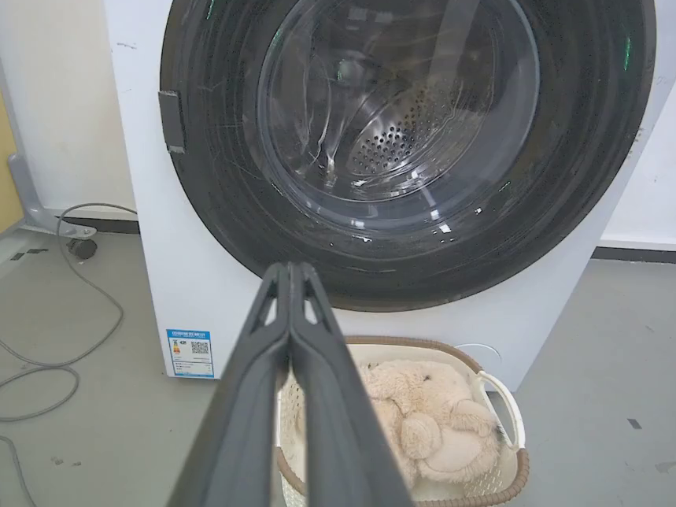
Which is farther away in this picture, the spot at pixel (648, 260) or the spot at pixel (213, 75)? Tell me briefly. Answer: Looks like the spot at pixel (648, 260).
Depth of the spot at pixel (482, 260) from the viewer? Answer in a sentence. Answer: That's 0.508 m.
Identify the one closer to the camera: the spot at pixel (113, 9) or the spot at pixel (332, 127). Tell me briefly. Answer: The spot at pixel (113, 9).
0.27 m: is the spot at pixel (380, 209) farther than that from the camera? Answer: Yes
Where along the depth axis is the spot at pixel (456, 192), counting from the camera? Answer in a sentence. Answer: It's about 0.521 m away.
How far apart are the spot at pixel (456, 192) and the spot at pixel (113, 9) in real space, point to point? Tell me briefly. Answer: About 0.443 m apart.
